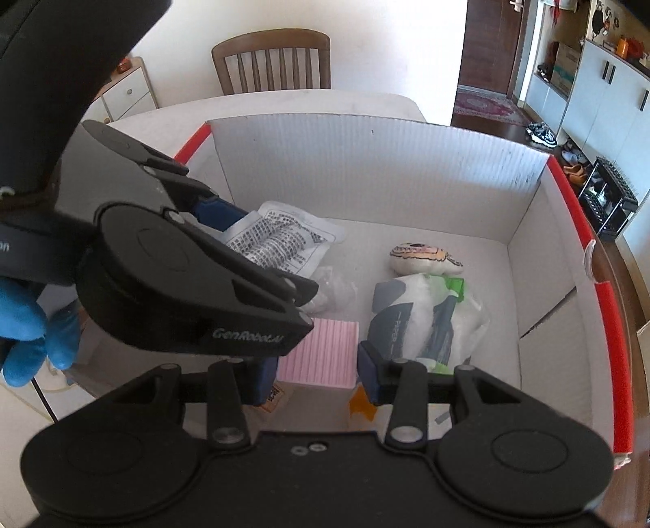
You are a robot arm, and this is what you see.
Measured from the camera, point (x=301, y=270) is 19.3 cm away.
Depth comparison of point (x=138, y=76) and point (x=488, y=330): the farther is point (x=138, y=76).
The camera sees point (x=148, y=507) at a depth of 3.1 cm.
From the lens, point (x=404, y=254) is about 21.1 cm away.
From the lens, point (x=510, y=249) is about 24.4 cm away.
